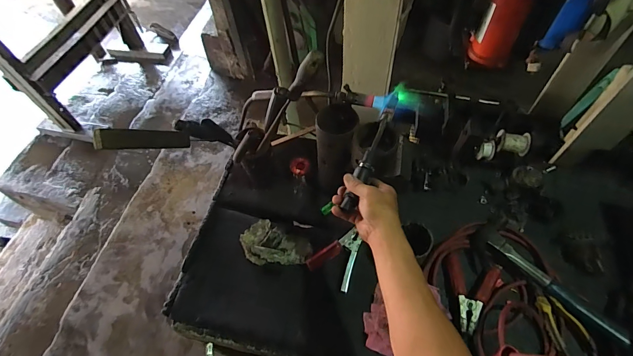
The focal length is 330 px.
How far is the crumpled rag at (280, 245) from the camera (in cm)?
77.0
